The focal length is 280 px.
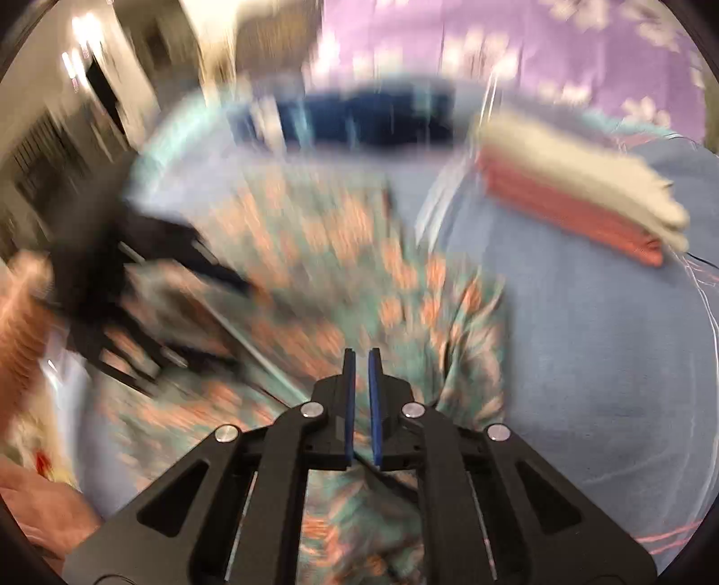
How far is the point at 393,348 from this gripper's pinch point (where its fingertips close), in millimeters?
51

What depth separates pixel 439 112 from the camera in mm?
353

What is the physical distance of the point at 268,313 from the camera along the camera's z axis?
0.671 feet

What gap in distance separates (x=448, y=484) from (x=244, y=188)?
37.0cm

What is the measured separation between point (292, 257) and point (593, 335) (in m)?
0.252

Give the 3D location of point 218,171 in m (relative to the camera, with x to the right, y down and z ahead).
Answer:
(-0.236, -0.188, 0.385)

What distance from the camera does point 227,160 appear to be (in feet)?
1.327

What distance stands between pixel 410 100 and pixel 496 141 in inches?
6.66

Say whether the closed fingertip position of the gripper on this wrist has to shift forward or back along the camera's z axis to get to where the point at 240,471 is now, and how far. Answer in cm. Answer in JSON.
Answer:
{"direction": "back", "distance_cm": 7.2}

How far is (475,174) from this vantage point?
25.4 centimetres

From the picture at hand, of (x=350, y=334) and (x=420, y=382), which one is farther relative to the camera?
(x=350, y=334)

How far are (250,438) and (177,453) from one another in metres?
0.177

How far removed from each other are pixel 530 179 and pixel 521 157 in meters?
0.021

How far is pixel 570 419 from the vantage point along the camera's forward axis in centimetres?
12.1

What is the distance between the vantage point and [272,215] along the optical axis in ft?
0.912

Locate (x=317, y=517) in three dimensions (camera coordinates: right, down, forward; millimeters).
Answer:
(-28, 147, 128)

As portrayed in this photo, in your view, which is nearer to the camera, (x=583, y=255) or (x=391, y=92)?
(x=583, y=255)

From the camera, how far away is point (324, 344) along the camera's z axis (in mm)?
189

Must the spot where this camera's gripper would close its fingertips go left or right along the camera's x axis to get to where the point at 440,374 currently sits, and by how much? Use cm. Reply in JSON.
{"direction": "right", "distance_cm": 4.6}

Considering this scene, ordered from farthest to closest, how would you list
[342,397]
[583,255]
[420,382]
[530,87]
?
1. [530,87]
2. [583,255]
3. [420,382]
4. [342,397]

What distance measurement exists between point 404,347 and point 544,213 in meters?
0.176

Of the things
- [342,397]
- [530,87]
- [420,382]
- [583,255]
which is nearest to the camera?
[342,397]

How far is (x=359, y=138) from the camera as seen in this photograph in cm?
30.8

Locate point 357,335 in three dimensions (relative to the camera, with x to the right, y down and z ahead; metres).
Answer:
(-0.003, 0.034, 0.188)

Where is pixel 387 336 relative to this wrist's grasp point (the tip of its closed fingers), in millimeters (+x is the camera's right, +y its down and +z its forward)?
(16, -2, 53)

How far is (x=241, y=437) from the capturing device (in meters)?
0.064
